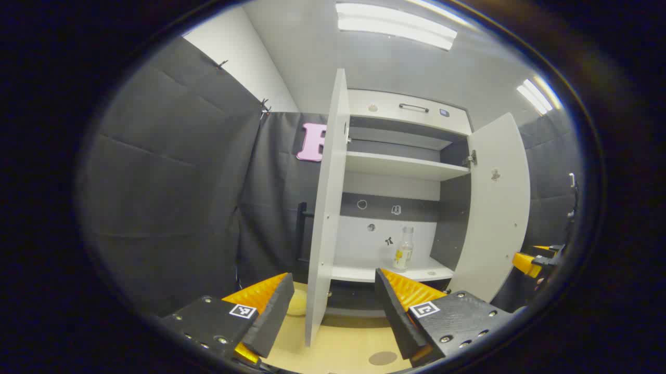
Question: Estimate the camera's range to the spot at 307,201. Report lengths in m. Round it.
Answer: approximately 1.07 meters

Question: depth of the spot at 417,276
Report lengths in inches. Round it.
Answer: approximately 19 inches

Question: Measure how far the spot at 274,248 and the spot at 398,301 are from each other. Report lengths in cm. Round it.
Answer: approximately 107 centimeters

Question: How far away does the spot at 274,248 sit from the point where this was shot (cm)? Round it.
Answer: approximately 100 centimeters

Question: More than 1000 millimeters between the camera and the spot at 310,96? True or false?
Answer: true

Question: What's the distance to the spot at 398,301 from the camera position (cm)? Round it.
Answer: approximately 9 centimeters

